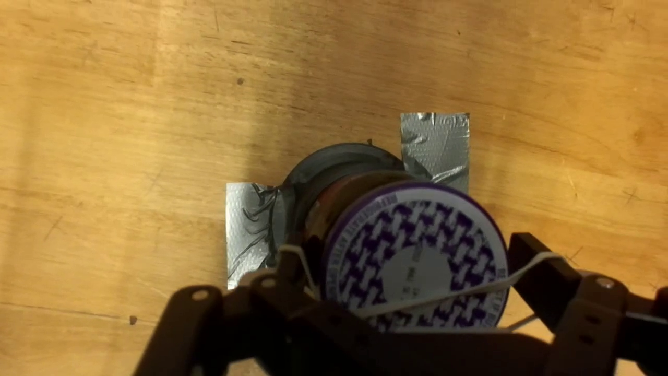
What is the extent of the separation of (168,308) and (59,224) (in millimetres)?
185

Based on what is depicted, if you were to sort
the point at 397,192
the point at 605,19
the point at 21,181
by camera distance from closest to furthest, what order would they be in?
1. the point at 397,192
2. the point at 21,181
3. the point at 605,19

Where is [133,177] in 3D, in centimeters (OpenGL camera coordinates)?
(-12.7, 0.8, -24.0)

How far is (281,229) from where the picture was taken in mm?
252

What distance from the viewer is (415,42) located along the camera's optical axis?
10.02 inches

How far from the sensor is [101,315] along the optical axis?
0.245 metres

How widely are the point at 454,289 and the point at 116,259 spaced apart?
0.685 ft

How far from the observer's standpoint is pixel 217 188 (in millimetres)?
247

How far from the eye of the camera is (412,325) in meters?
0.141

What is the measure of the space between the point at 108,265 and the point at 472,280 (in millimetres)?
219

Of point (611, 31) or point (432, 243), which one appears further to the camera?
point (611, 31)

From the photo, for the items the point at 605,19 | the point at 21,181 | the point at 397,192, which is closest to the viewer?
the point at 397,192

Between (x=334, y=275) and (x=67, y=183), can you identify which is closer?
(x=334, y=275)

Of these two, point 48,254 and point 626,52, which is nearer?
point 48,254

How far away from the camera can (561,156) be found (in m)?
0.273

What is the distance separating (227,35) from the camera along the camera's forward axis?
0.240 m

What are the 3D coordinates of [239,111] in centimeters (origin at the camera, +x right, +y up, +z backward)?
(-6.2, 5.0, -24.5)

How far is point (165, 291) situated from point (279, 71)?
0.160m

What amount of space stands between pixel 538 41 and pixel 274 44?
0.180m

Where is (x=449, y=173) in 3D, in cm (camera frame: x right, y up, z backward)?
(7.8, 1.1, -26.4)

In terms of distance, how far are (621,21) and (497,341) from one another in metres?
0.286

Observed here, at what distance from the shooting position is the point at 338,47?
0.816 feet

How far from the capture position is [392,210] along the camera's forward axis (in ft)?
0.448
